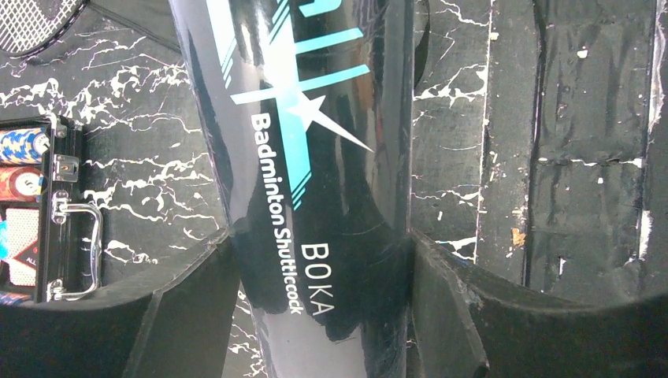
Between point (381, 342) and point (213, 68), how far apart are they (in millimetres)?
103

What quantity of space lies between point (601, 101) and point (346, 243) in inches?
9.54

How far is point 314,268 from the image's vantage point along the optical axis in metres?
0.099

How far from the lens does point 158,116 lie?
0.362m

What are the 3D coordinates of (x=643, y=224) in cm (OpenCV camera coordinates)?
(20.7, 2.1, 22.1)

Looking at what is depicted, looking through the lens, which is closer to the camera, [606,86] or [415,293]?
[415,293]

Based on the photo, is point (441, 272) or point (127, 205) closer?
point (441, 272)

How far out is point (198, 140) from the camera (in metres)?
0.342

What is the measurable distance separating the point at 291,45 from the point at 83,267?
429 millimetres

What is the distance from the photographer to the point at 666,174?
0.714 ft

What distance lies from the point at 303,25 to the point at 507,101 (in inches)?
9.20

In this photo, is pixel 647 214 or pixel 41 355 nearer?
pixel 41 355

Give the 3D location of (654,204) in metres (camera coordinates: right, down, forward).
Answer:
(0.212, 0.008, 0.219)

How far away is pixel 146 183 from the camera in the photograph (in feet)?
1.190

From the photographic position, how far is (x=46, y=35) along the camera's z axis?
416mm

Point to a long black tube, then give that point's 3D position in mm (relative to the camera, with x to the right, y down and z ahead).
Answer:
(315,150), at (-3, -11, 84)

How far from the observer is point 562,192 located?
0.789ft

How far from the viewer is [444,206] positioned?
262 mm
